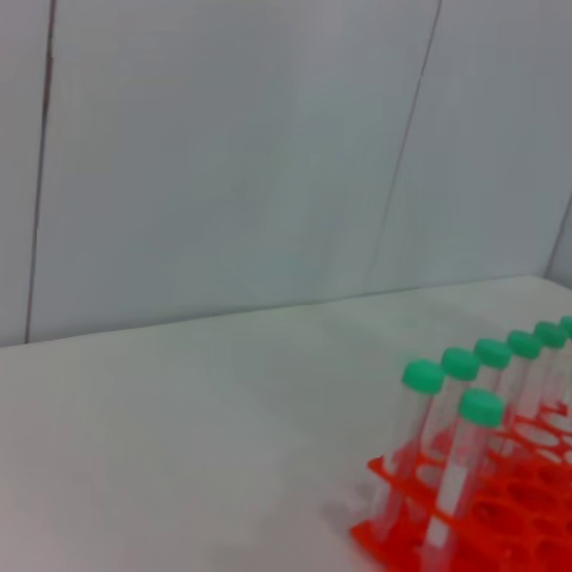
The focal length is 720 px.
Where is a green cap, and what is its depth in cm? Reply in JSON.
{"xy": [482, 408], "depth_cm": 35.2}
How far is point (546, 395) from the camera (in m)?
0.49
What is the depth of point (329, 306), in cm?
77.5
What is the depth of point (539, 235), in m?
1.01
